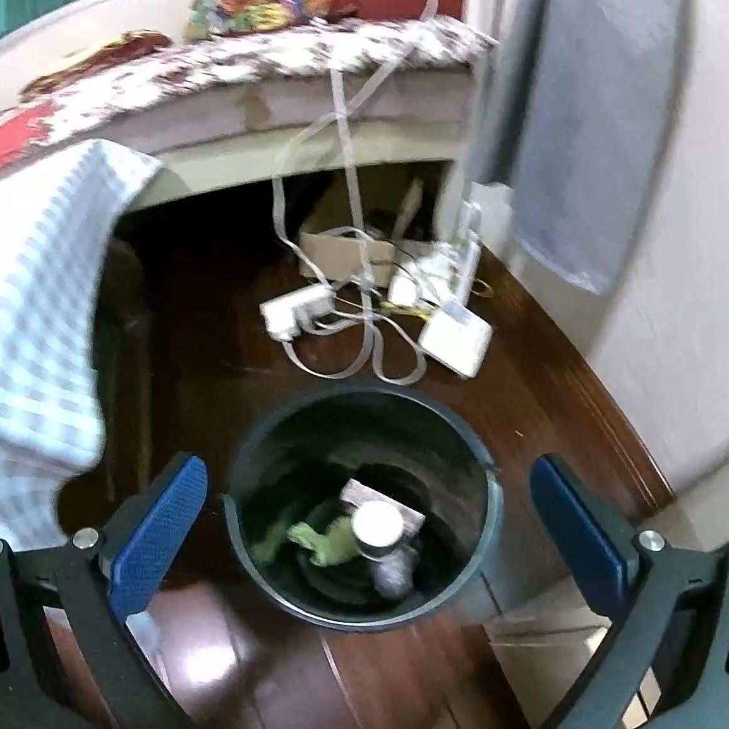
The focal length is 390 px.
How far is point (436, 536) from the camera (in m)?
0.466
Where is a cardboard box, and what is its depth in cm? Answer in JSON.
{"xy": [343, 249], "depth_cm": 79.1}
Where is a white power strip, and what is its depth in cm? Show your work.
Position in the image: (295, 309)
Opposite edges: (265, 325), (333, 302)
Size in the image = √((333 - 265)² + (325 - 302)²) = 72 px
Actual size ≈ 13.9 cm
Depth = focal length × actual size / size in the image = 390 × 13.9 / 72 = 75.3 cm
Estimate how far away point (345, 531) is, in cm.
46.1
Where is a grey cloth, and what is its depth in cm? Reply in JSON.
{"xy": [583, 97], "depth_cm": 29.5}
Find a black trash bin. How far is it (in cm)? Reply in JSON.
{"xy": [261, 457], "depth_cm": 35.8}
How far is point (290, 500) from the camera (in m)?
0.453
